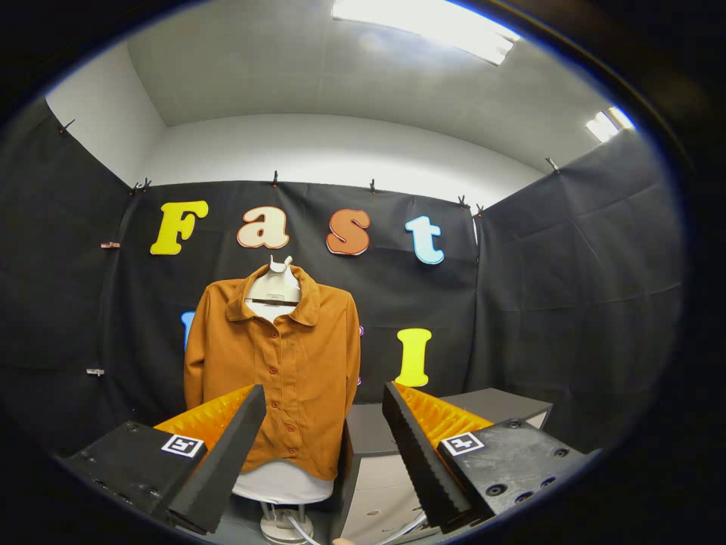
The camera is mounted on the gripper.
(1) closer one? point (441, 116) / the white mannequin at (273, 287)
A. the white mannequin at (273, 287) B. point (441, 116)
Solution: A
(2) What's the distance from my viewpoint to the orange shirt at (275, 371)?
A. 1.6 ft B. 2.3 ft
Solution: A
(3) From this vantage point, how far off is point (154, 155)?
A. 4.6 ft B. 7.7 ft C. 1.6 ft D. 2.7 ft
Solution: A
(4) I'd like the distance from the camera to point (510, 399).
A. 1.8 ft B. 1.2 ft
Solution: A
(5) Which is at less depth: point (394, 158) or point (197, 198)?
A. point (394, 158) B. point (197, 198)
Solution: B
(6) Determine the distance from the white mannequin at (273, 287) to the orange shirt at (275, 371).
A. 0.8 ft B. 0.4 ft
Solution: A
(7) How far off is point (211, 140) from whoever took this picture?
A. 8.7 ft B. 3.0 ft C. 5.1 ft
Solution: C
